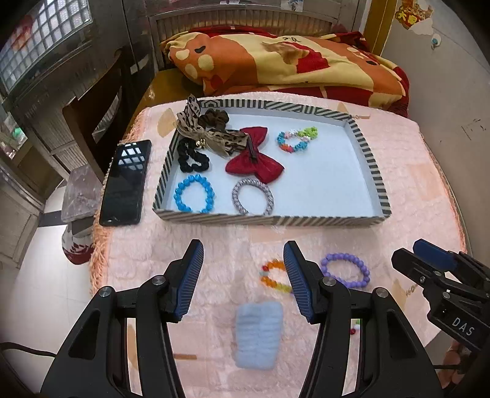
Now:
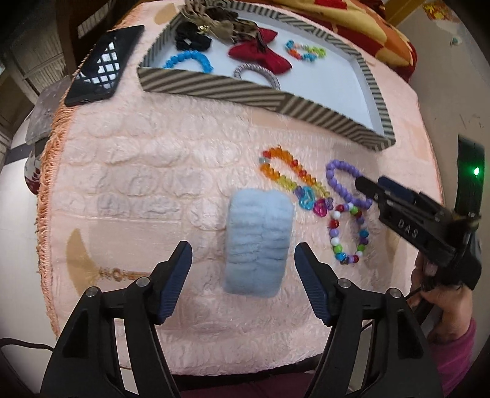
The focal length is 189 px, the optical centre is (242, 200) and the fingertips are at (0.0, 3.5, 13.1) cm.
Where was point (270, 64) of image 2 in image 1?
[262, 176]
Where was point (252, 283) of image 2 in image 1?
[254, 363]
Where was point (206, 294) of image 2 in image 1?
[226, 367]
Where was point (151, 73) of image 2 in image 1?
[166, 212]
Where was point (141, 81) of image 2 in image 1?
[159, 215]
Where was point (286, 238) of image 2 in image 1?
[277, 334]
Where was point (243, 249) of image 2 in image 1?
[247, 343]
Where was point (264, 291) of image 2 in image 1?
[262, 367]
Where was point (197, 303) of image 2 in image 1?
[220, 373]
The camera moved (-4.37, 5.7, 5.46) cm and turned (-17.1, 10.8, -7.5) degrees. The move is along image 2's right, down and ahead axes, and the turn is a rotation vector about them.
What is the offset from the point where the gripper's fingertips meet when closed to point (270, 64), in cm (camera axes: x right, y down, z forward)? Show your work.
Match in image 1: (262, 176)
Lens distortion: too large to triangulate
Estimated depth ≈ 18.5 cm
Right of the camera ≈ 3.4 cm
Down from the camera ≈ -16.5 cm
From the fingertips = (right, down, depth) - fingertips = (3.4, -16.5, 18.5) - (0.0, 3.5, 13.1) = (3.4, -20.0, 5.4) cm
Between the fingers? no
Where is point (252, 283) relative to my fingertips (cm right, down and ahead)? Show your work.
Match in image 1: (254, 363)
Lens distortion: large, but it mostly cancels out here
With the camera's turn undone = (254, 363) rotated by (17.1, -10.8, 7.5) degrees = (204, 282)
Shift in x = 204 - 252 = -48 px
Pixels from centre = 204 - 242 = -38 px
Depth = (focal length × move right - pixels from centre × move ahead) / shift = (189 × (-4.37) - (-38) × 5.46) / (-48) = (-825.93 - (-207.48)) / (-48) = -618.45 / (-48) = 12.9 cm
Right of the camera ≈ 0.8 cm
Down from the camera ≈ 6.1 cm
From the fingertips = (right, down, depth) - fingertips = (0.8, 6.1, 12.9) - (0.0, 3.5, 13.1) = (0.8, 2.6, -0.2) cm
Between the fingers? no
